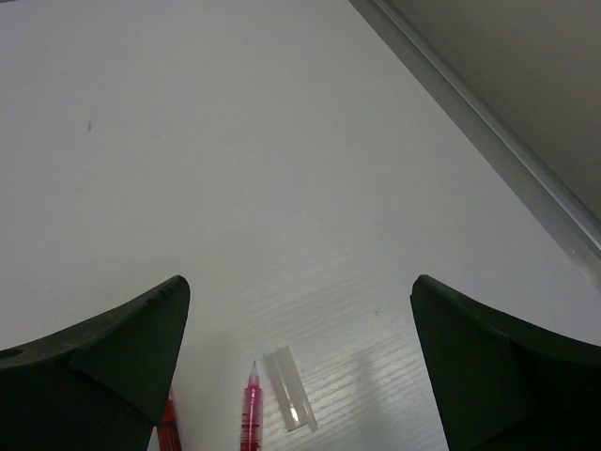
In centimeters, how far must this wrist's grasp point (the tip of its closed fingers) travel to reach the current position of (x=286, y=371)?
7.4

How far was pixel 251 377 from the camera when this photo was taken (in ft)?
0.648

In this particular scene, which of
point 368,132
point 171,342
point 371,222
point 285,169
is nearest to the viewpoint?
point 171,342

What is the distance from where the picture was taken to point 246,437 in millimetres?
182

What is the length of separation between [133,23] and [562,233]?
0.432 meters

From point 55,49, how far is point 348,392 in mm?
403

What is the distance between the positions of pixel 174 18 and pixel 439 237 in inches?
13.66

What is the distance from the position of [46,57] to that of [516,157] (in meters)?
0.430

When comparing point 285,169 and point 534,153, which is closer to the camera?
point 285,169

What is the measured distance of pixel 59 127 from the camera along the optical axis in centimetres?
29.6

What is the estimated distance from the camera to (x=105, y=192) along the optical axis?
0.262 m

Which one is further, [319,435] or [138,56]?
[138,56]

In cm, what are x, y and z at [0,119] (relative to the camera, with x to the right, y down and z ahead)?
(-25.1, -8.9, 30.1)

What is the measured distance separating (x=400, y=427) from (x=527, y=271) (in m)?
0.126

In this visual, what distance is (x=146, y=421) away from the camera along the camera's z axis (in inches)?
4.23

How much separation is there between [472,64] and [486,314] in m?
0.350

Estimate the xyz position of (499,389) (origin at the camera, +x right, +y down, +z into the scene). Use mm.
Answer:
(44, 37, 84)

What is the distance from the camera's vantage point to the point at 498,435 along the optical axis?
85mm

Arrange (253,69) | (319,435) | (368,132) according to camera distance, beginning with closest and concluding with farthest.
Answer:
(319,435) < (368,132) < (253,69)

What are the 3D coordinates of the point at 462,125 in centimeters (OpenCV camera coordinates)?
(13.0, -8.5, 30.4)

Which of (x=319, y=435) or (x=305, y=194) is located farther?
(x=305, y=194)

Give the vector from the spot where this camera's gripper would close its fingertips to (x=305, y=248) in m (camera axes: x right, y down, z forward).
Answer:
(0.002, -0.010, 0.090)

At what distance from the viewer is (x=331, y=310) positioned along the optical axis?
0.217 m

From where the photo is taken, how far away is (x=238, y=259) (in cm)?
23.4

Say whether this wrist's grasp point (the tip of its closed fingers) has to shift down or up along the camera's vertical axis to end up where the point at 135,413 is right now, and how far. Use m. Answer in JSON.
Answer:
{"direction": "down", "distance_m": 0.028}

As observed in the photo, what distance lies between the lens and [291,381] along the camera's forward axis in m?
0.196

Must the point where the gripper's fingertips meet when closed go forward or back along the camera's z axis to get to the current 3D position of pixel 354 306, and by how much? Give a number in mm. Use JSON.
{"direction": "forward", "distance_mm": 70}
